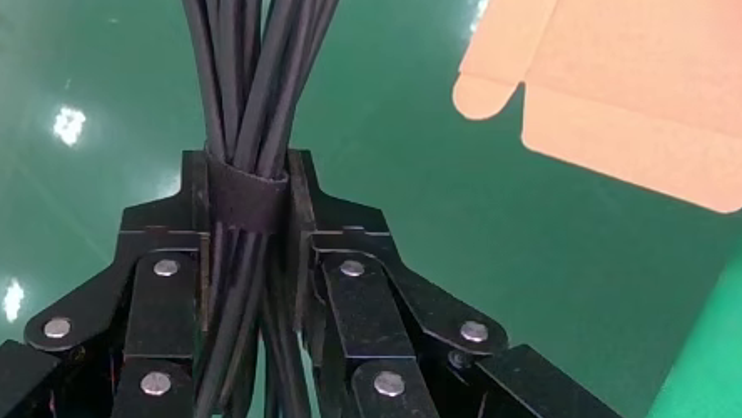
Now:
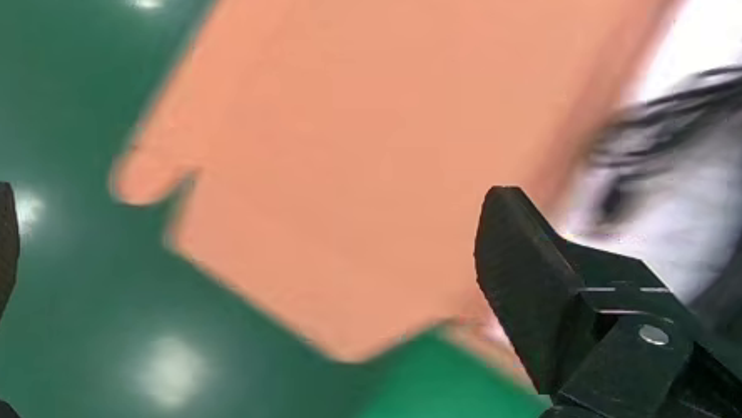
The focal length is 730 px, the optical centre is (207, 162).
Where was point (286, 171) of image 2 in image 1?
[620, 66]
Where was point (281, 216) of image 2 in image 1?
[622, 104]
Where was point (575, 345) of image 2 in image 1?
on the gripper
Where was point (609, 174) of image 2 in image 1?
out of view
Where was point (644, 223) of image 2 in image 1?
out of view
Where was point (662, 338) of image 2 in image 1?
on the gripper
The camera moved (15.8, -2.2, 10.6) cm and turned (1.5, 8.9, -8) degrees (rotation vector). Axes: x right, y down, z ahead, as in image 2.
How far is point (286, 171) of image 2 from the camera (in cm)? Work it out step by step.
Same point in image 1: (620, 66)
Lens distortion: small
Without the rotation = (620, 66) rotated by (-1.5, -8.9, 8) degrees = (488, 138)
Parallax in x = 488 - 286 = 202 px
Pixels from centre = 488 - 207 = 281 px
Depth = (focal length × move right - pixels from centre × move ahead) / parallax = (730 × 15.8 - 281 × 10.6) / 202 = (11534 - 2978.6) / 202 = 8555.4 / 202 = 42.4 cm
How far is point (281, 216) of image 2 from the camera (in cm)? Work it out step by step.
Same point in image 1: (622, 104)
Lens distortion: small
Without the rotation = (622, 104) rotated by (-1.5, -8.9, 8) degrees = (486, 173)
Parallax in x = 486 - 281 = 205 px
Pixels from centre = 486 - 207 = 279 px
Depth = (focal length × move right - pixels from centre × move ahead) / parallax = (730 × 15.8 - 279 × 10.6) / 205 = (11534 - 2957.4) / 205 = 8576.6 / 205 = 41.8 cm
